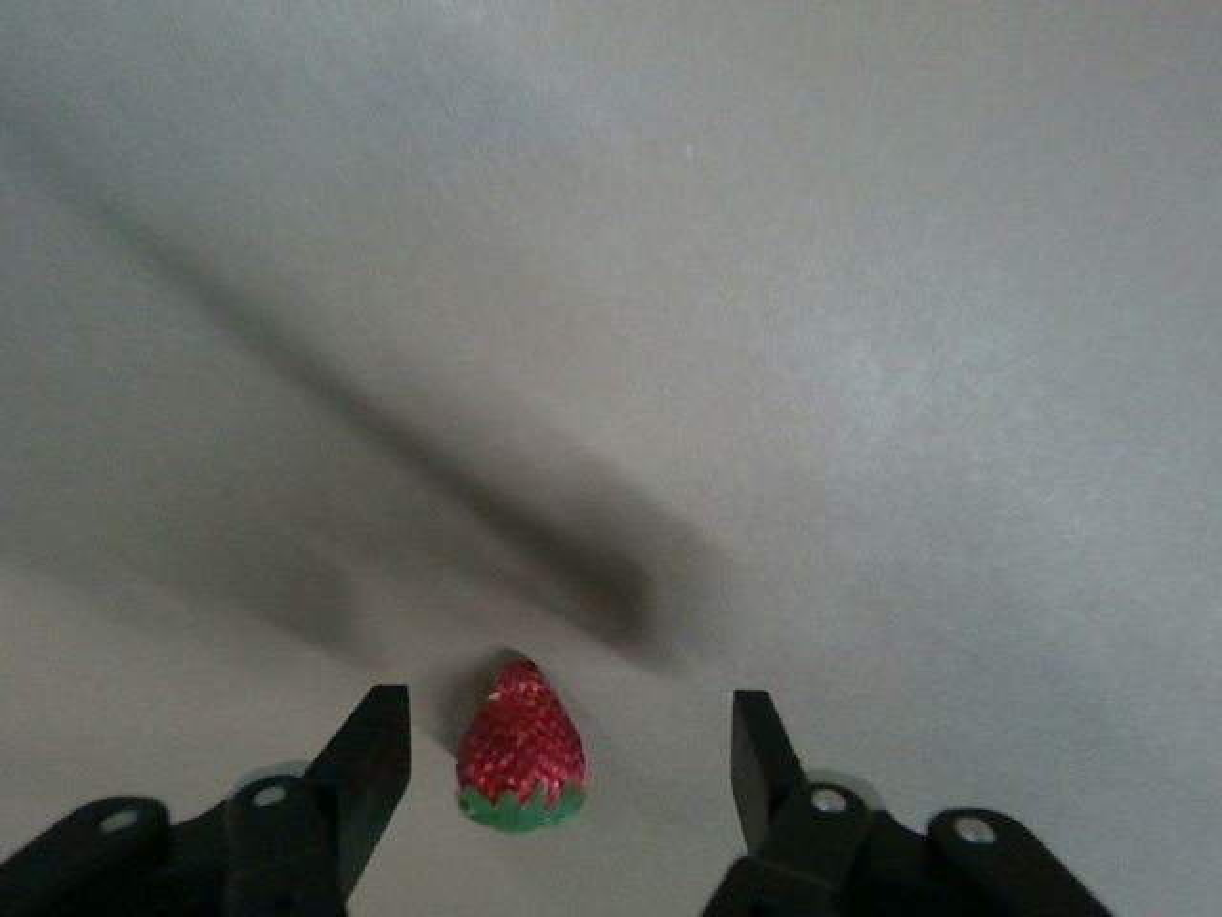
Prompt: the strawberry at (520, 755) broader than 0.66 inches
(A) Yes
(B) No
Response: (A) Yes

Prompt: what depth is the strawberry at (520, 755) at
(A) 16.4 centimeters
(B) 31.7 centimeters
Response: (A) 16.4 centimeters

